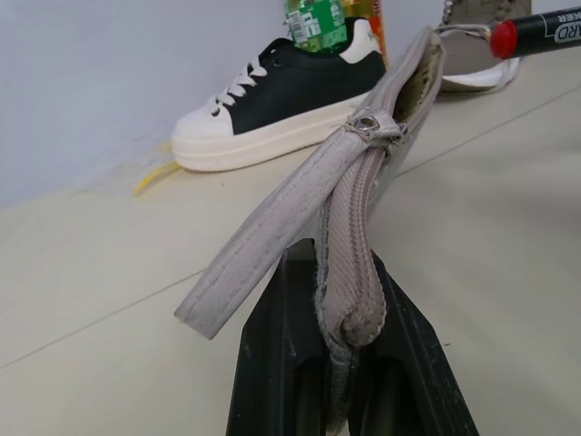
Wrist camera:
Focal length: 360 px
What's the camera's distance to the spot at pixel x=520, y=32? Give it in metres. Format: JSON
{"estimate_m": 0.157}
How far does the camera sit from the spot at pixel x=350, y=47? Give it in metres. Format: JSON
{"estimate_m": 0.358}
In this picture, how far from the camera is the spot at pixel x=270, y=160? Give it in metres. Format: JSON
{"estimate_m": 0.384}
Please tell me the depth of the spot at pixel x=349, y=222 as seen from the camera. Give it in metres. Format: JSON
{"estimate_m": 0.072}
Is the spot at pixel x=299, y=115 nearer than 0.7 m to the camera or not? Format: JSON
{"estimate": true}
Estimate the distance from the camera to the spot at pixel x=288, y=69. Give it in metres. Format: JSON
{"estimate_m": 0.360}
